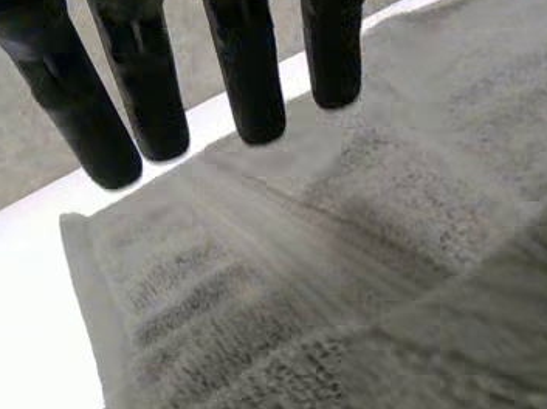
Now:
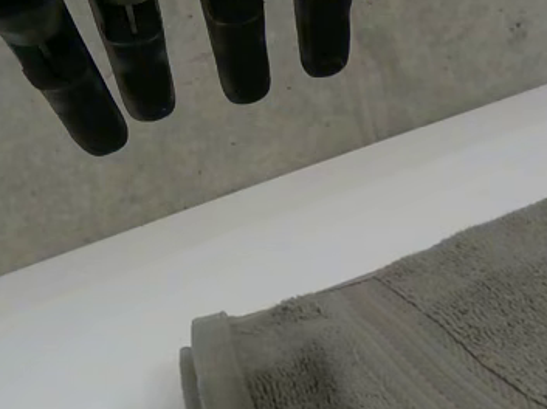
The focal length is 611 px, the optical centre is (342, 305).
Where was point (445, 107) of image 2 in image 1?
out of view
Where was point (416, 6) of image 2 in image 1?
out of view
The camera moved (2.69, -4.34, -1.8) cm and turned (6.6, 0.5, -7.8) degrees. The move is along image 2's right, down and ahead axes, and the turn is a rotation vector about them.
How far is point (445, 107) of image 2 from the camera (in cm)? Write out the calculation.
Match in image 1: out of view, so can't triangulate
Depth ≈ 72.5 cm
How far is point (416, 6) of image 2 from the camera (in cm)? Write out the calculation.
Match in image 1: out of view, so can't triangulate
Depth ≈ 67.4 cm
